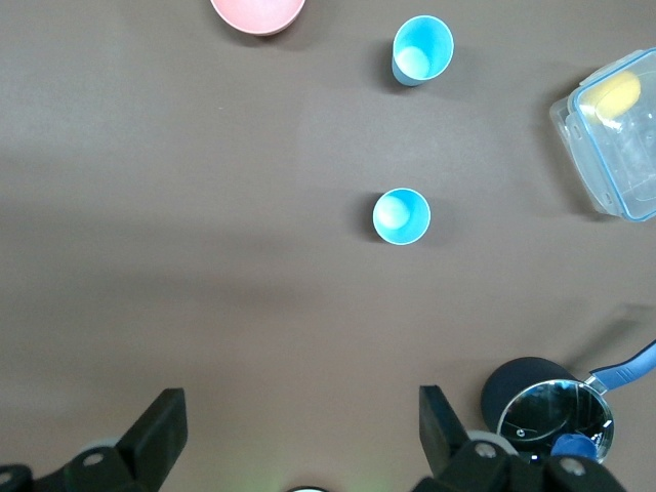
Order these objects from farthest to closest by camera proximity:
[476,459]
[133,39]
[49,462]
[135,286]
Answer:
[49,462] → [135,286] → [133,39] → [476,459]

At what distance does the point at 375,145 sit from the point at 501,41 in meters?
0.23

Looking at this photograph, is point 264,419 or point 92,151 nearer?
point 92,151

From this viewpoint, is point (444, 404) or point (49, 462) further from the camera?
point (49, 462)

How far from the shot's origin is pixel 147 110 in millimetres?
595

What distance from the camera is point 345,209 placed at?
2.019ft

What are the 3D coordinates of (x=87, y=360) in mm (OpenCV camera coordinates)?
(-410, 190, 663)

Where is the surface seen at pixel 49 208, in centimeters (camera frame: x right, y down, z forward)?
(-44.4, -6.2, 62.1)

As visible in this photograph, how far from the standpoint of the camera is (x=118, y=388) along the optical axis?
67.1cm

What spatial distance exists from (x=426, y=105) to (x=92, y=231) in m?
0.56

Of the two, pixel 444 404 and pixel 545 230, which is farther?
pixel 545 230

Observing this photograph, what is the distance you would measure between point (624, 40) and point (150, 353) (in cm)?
87.0

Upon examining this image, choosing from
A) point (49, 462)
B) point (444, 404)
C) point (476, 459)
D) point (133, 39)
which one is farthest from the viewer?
point (49, 462)

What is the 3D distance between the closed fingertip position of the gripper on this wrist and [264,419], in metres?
0.57

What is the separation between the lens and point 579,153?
557 millimetres

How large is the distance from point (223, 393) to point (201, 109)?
461mm

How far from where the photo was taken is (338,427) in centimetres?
67.6

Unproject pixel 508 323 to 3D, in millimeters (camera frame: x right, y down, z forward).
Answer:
(289, 123, 639)

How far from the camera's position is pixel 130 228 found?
2.050 ft

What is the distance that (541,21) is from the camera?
56.4 cm

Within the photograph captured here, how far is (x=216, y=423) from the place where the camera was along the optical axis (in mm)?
678

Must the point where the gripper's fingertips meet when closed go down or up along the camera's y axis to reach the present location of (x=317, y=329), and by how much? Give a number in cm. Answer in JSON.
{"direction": "down", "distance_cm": 7.4}

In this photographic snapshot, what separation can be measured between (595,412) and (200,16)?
821mm

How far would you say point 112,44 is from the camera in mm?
580

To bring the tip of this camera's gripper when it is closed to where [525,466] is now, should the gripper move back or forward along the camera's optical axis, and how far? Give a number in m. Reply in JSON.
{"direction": "back", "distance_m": 0.059}

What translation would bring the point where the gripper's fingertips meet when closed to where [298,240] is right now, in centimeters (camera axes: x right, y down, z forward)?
(-3.9, -7.1, 46.0)

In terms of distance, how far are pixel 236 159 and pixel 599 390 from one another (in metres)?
0.65
